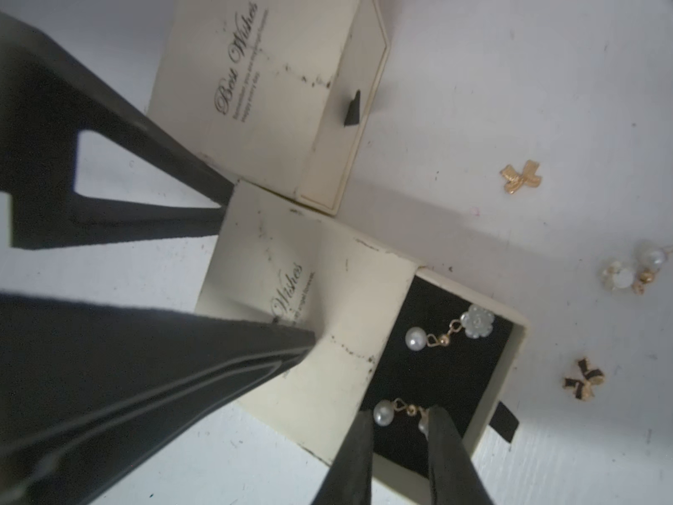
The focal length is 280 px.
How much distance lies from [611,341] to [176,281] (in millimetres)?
216

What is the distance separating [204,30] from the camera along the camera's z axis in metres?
0.125

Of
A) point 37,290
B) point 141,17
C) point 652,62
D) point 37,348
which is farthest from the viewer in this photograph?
point 37,290

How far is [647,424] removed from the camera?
9.8 cm

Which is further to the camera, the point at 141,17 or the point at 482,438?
the point at 141,17

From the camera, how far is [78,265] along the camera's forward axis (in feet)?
0.644

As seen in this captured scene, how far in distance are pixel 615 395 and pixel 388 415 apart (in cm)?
9.6

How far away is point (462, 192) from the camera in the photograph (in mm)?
123

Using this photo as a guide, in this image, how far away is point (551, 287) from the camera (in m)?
0.111

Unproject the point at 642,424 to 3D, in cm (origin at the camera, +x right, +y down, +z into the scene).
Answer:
(12.5, 6.6, 9.9)

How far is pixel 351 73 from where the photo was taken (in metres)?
0.116

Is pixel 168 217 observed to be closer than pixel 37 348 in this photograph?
No

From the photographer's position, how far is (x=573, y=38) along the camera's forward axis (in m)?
0.110

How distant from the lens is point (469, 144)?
0.123 metres

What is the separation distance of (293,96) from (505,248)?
4.16 inches

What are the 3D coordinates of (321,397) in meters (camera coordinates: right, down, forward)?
(-0.005, 0.050, 0.104)

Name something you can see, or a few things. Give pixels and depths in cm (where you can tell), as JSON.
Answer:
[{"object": "closed box", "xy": [264, 87], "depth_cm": 11.7}, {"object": "black-and-gold bow", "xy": [588, 381], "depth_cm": 10.5}, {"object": "drawer", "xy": [520, 345]}, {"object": "drawer-style box", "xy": [307, 270], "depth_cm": 10.7}, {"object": "white desk", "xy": [526, 87], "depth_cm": 11.6}, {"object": "gold bow", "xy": [522, 176], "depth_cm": 11.5}]

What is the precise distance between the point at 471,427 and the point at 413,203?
0.097 metres
